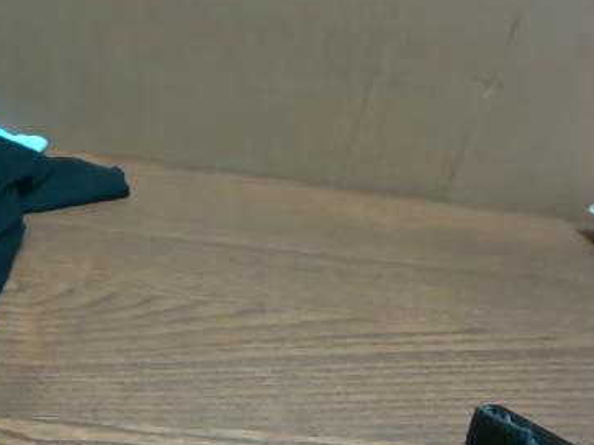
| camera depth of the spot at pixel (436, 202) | 27.6 inches |
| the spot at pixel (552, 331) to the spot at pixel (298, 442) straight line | 11.4 inches |
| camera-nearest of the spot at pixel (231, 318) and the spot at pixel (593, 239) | The spot at pixel (231, 318) |
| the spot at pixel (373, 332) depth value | 16.6 inches |
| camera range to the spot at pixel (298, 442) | 12.1 inches |
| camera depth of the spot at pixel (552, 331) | 19.5 inches |
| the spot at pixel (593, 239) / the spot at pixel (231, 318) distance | 20.6 inches |
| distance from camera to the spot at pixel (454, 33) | 24.1 inches |
